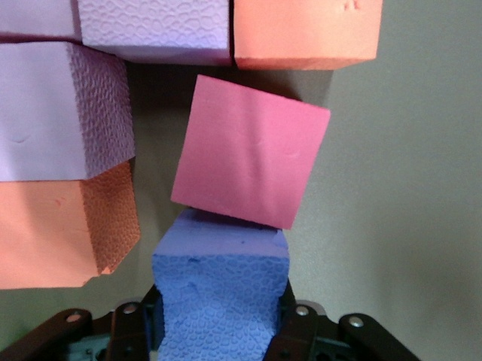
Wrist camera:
Width of the red block at column 251, row 162 please.
=> 5.8 centimetres
how far between the purple block at column 99, row 113 and the red block at column 251, row 162
=> 8.1 centimetres
distance camera the red block at column 251, row 162
=> 13.2 centimetres
